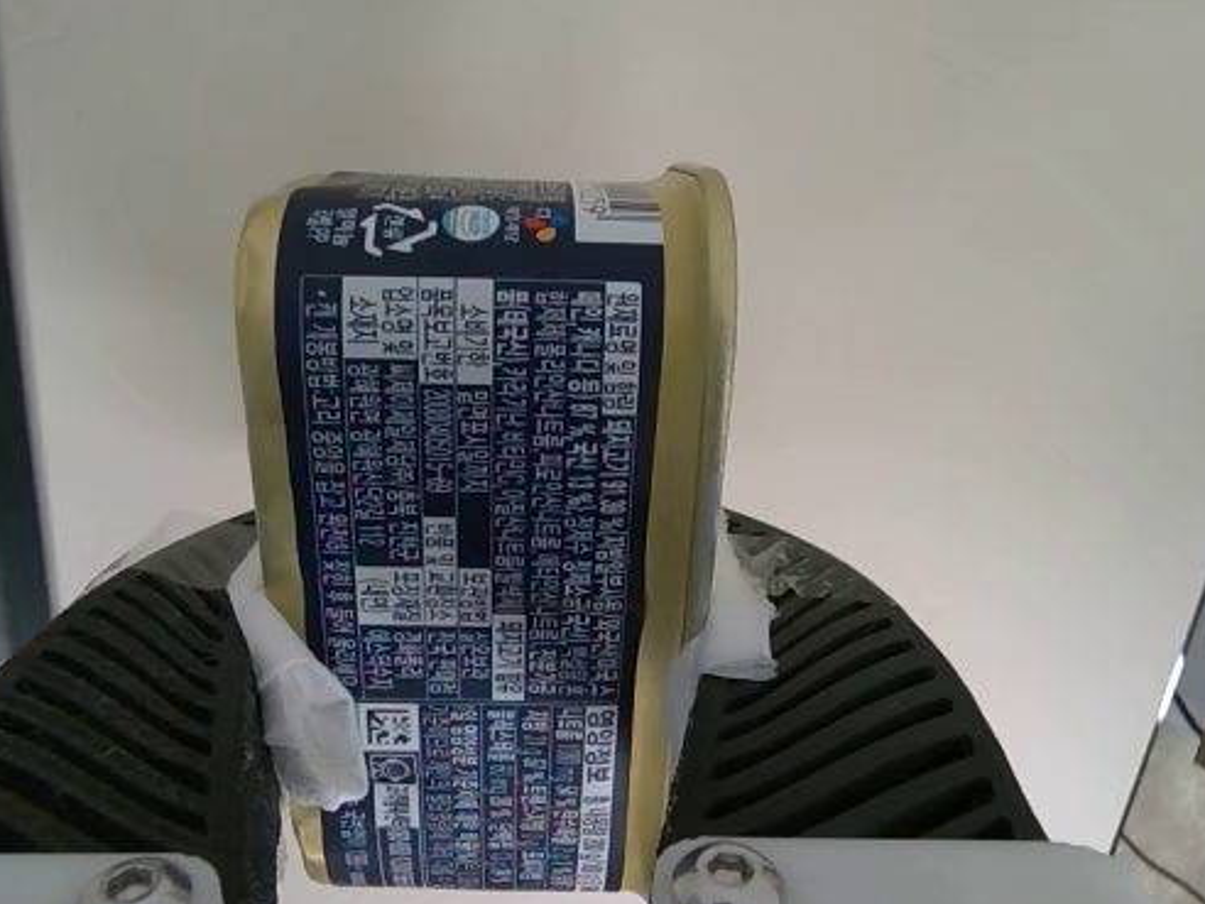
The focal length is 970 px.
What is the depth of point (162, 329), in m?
0.188
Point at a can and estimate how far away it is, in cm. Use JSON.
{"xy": [488, 363], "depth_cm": 9.0}
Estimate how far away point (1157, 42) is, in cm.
20.7
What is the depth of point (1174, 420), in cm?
24.4
